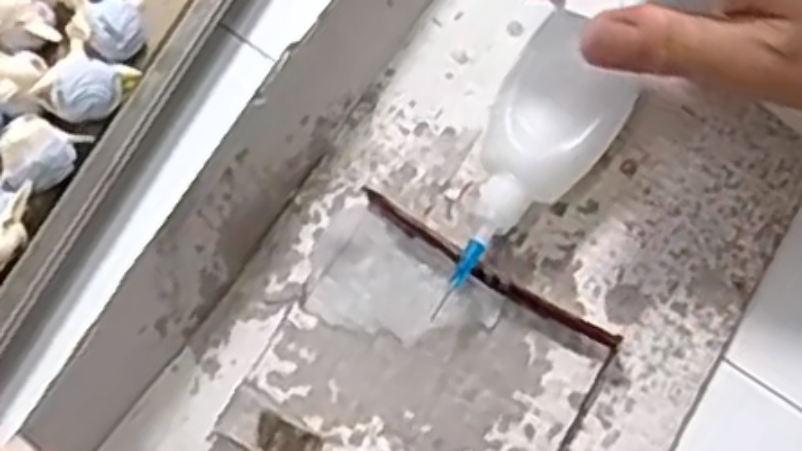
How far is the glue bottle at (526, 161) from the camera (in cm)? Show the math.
Opposite edges: (599, 68), (437, 311)
Actual span ≈ 10.1 cm
Span in the image = √((599 − 437)² + (311 − 68)²) = 292 px
Focal length ≈ 1040 px
Distance = focal length × actual span ÷ span in the image = 1040 × 10.1 ÷ 292 = 36.0 cm
